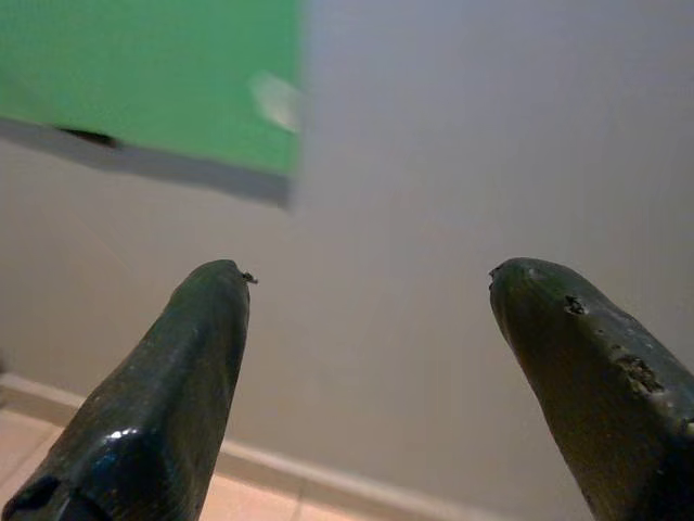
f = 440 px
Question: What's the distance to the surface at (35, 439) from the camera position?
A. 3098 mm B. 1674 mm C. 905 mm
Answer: C. 905 mm

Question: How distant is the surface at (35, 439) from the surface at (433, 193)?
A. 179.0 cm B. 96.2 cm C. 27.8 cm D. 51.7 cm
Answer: B. 96.2 cm

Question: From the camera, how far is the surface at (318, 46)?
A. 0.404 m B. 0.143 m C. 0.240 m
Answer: A. 0.404 m

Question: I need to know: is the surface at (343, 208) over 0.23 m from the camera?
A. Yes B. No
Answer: A. Yes

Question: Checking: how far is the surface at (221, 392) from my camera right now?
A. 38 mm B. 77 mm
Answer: B. 77 mm

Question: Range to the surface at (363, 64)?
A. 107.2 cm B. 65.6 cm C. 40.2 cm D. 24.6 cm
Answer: C. 40.2 cm

